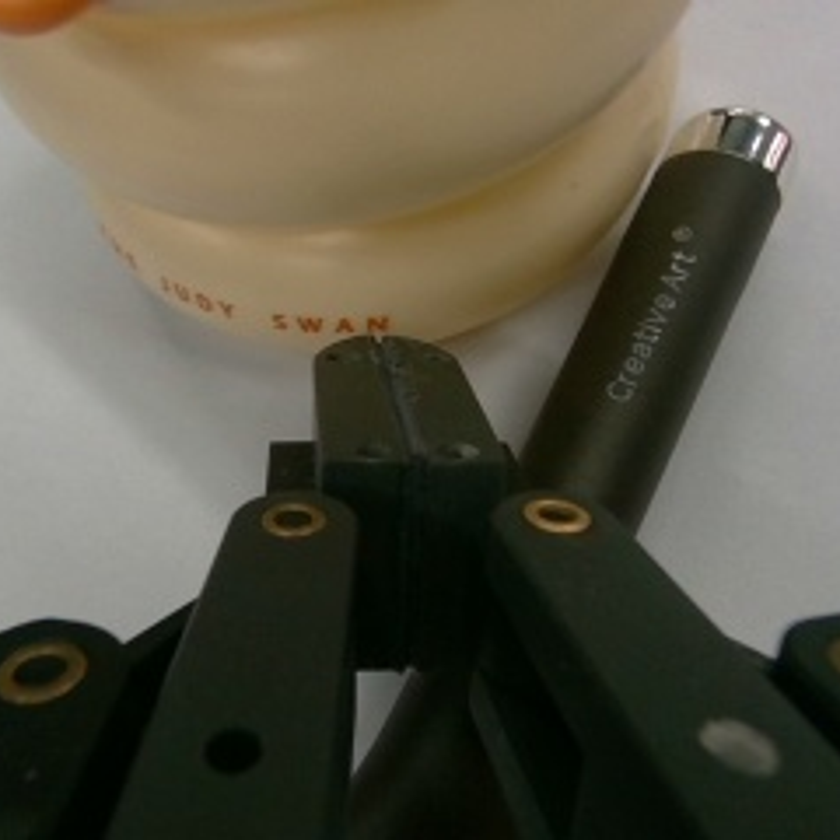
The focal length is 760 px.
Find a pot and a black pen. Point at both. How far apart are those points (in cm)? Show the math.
Pot: at (337, 159), depth ≈ 8.5 cm
Black pen: at (659, 316), depth ≈ 10.8 cm
Gap across the image ≈ 4.9 cm
Depth gap = 10.8 − 8.5 = 2.3 cm
Distance = √(gap across the image² + depth gap²) = √(4.9² + 2.3²) = 5.4 cm
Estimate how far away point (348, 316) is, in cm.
11.1
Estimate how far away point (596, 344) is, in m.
0.11
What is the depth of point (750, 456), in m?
0.12
